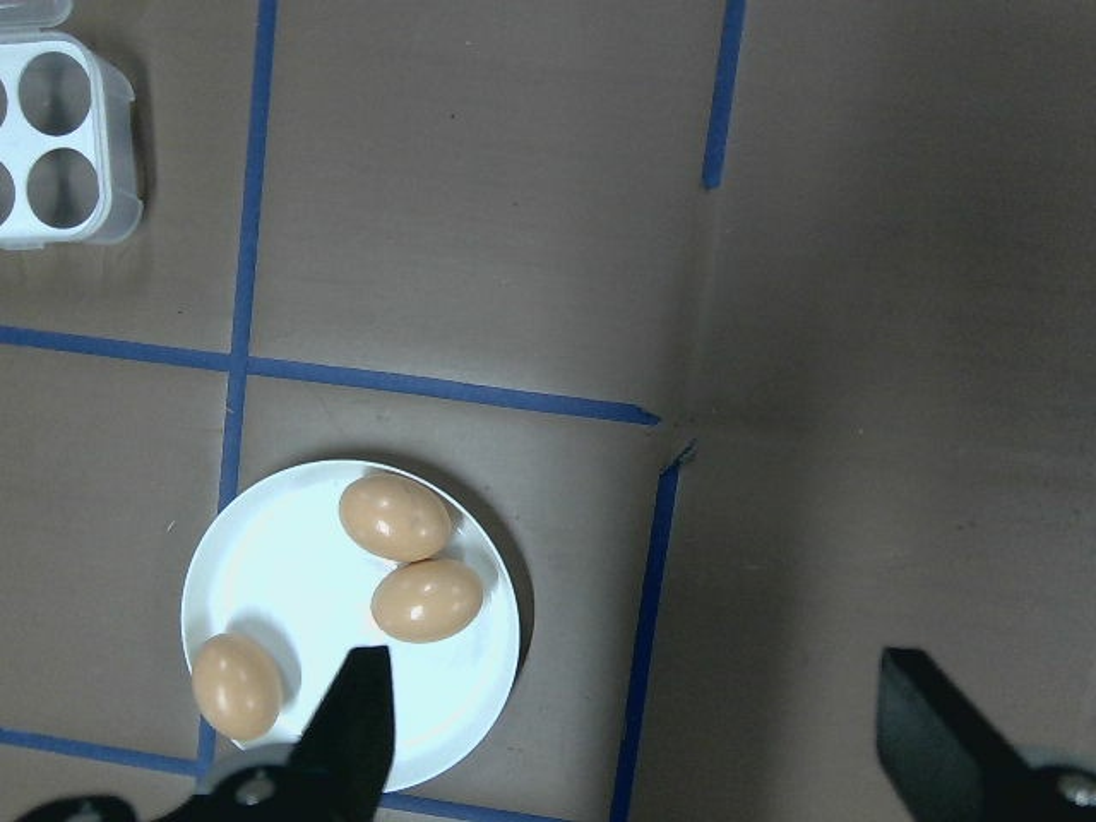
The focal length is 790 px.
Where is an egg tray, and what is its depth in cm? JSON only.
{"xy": [65, 141], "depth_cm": 39.6}
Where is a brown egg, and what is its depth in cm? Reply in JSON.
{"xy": [389, 512], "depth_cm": 39.8}
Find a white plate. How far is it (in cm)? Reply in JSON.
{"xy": [279, 574], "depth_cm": 43.6}
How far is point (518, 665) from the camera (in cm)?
43.5
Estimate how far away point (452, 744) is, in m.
0.43
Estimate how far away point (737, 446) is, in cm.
41.4
